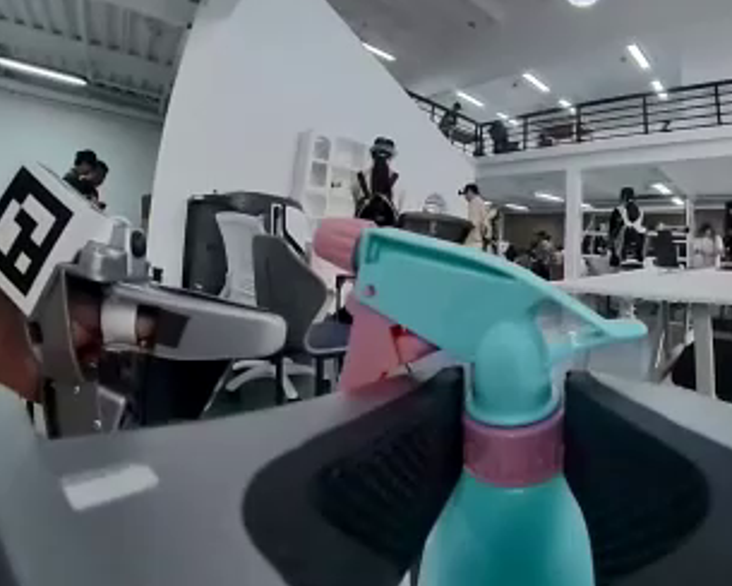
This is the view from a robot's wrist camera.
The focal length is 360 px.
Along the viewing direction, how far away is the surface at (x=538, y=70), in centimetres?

585.7

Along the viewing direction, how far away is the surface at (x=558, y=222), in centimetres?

683.0

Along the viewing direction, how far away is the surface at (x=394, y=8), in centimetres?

615.2

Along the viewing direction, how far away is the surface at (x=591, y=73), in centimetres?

521.2

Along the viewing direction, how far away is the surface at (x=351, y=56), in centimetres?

375.0

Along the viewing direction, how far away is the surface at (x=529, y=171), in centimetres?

600.7

